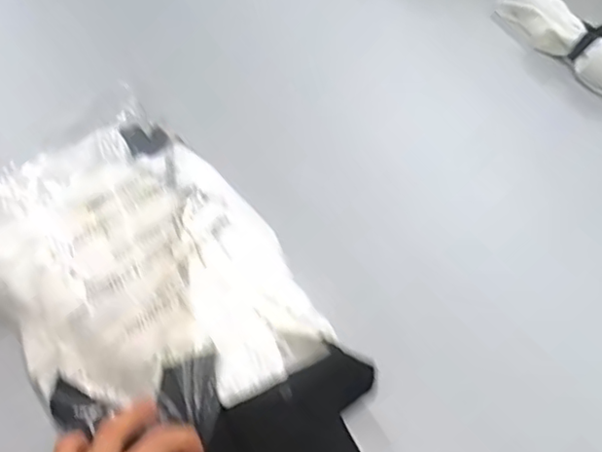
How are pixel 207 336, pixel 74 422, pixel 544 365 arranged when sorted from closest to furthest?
pixel 74 422, pixel 207 336, pixel 544 365

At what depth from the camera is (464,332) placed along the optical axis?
0.93 m

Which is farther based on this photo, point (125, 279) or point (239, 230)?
point (239, 230)

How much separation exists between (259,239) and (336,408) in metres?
0.15

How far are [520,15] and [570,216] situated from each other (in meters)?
0.29

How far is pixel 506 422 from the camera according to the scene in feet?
2.92

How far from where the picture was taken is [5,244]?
48.4cm

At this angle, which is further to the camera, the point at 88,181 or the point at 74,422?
the point at 88,181

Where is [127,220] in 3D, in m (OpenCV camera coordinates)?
(-0.130, -0.004, 0.453)

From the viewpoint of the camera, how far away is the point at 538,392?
0.90 m

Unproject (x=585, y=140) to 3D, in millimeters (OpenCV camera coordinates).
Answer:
(384, -115, 879)

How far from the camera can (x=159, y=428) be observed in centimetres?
43.6

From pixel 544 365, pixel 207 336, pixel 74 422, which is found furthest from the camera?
pixel 544 365

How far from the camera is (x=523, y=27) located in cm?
80.4

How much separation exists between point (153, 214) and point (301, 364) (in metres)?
0.17

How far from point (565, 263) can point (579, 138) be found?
173 mm

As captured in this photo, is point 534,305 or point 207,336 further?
point 534,305

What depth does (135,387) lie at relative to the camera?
0.47 metres

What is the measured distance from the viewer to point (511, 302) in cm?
91.9

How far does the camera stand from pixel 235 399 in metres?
0.46

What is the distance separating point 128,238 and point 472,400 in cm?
64.3

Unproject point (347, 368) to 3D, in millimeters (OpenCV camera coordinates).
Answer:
(36, 113, 490)

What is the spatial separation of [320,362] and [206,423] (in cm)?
10.2
